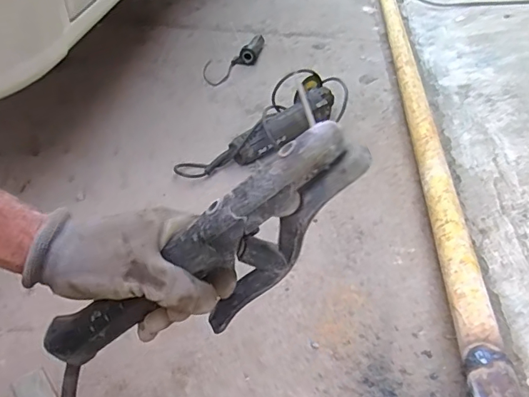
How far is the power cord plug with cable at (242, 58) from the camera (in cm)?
132.1
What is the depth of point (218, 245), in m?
0.354
